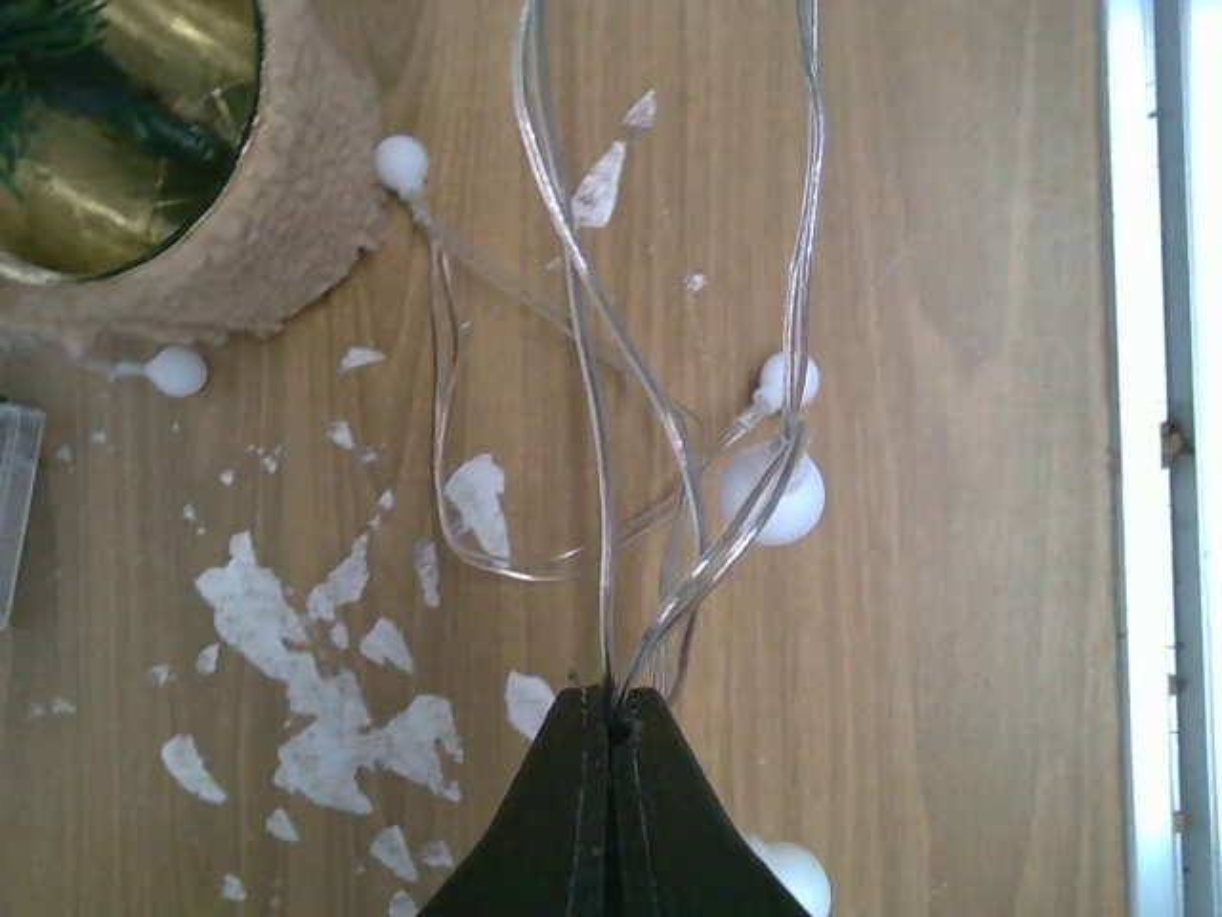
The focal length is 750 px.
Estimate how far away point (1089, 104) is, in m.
0.195
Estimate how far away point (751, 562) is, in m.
0.208
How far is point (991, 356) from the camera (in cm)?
19.8
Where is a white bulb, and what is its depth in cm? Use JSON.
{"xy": [401, 157], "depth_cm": 22.0}
